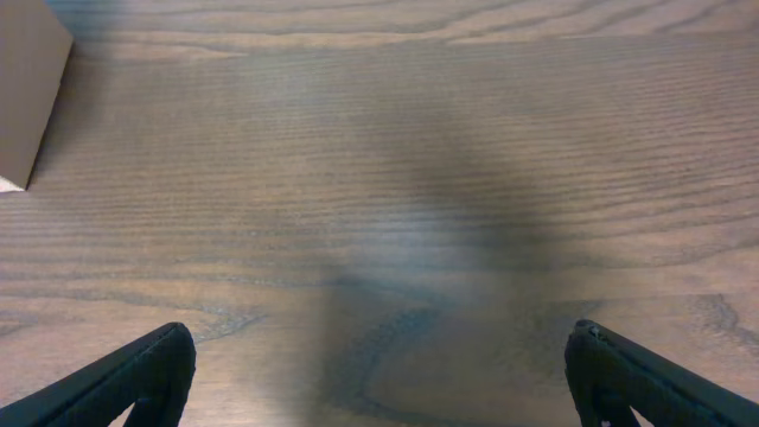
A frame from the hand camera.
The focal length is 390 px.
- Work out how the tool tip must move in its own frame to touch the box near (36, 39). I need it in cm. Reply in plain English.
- In the end effector's own frame, reaching the box near (36, 39) takes a move of 22.0 centimeters left, 7.0 centimeters up and 19.6 centimeters forward.
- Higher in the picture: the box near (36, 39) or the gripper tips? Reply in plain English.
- The box near (36, 39) is higher in the picture.
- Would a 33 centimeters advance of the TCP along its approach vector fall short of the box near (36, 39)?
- Nope.
